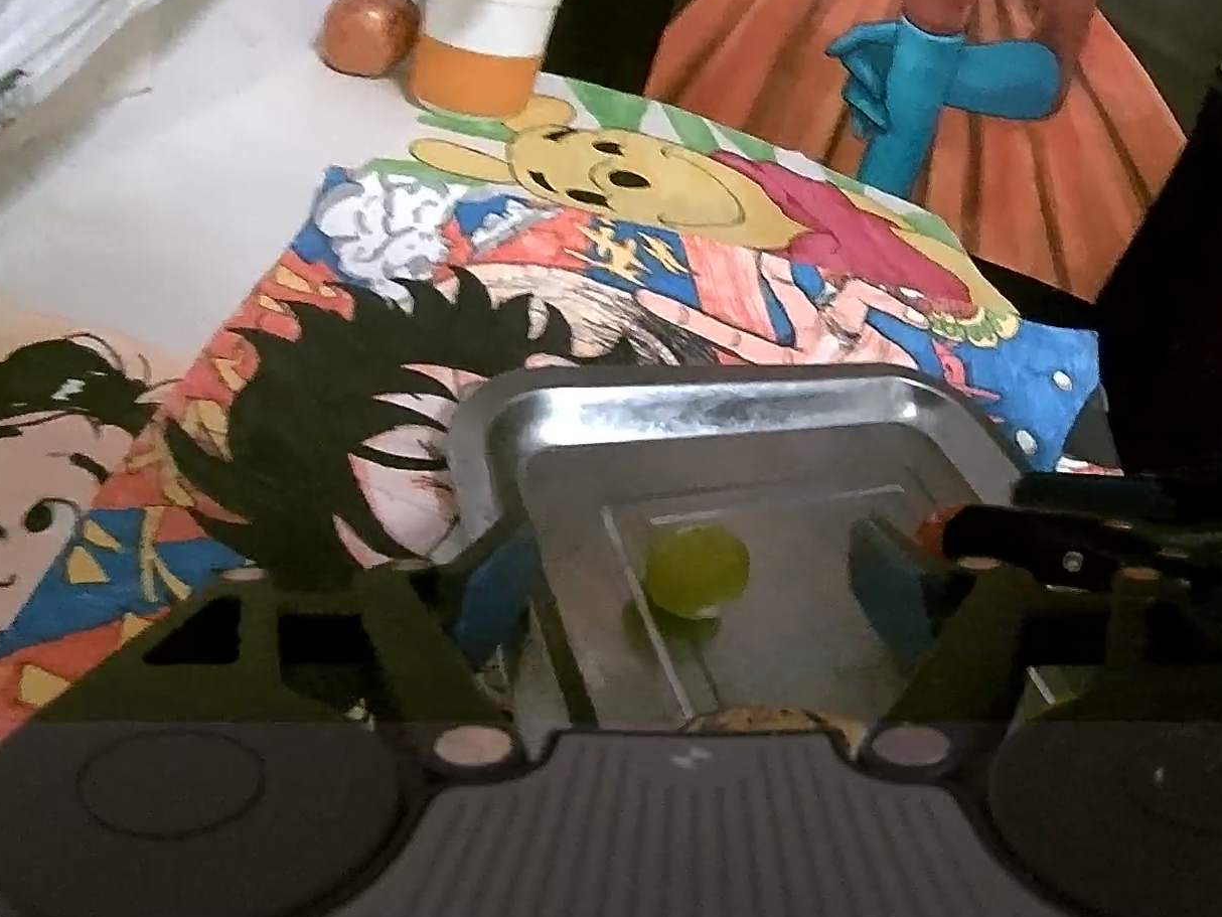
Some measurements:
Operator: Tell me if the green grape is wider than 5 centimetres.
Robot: No
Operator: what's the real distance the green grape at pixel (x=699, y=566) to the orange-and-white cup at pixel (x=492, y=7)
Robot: Roughly 33.7 centimetres
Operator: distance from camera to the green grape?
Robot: Roughly 18.3 centimetres
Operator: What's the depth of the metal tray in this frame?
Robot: Roughly 22.4 centimetres
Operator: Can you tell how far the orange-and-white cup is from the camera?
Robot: Roughly 38.1 centimetres
